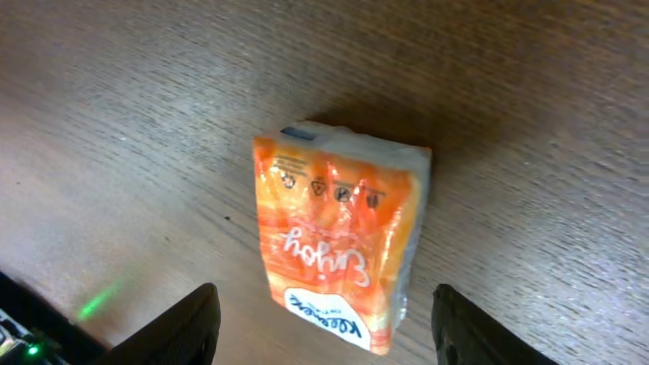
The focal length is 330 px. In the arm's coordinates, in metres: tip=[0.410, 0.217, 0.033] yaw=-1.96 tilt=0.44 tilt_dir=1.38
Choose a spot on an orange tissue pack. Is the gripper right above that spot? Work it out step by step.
Orange tissue pack: pixel (340, 238)
Spot straight below the gripper: (333, 281)
Error right in the picture: about 0.001 m
Error up in the picture: about 0.017 m
Picture right, in the arm's axes = (cos(yaw), sin(yaw)) = (cos(-1.96), sin(-1.96)) = (-0.379, -0.925)
Picture up, in the arm's axes = (-sin(yaw), cos(yaw)) = (0.925, -0.379)
Move = error right * picture right + error up * picture up = 0.001 * (-0.379, -0.925) + 0.017 * (0.925, -0.379) = (0.015, -0.007) m
Target = tip + move = (0.410, 0.217) + (0.015, -0.007) = (0.425, 0.210) m
Length of the move = sqrt(0.015^2 + (-0.007)^2) = 0.017 m
Lined up (within 0.02 m)? 0.017 < 0.02, so yes
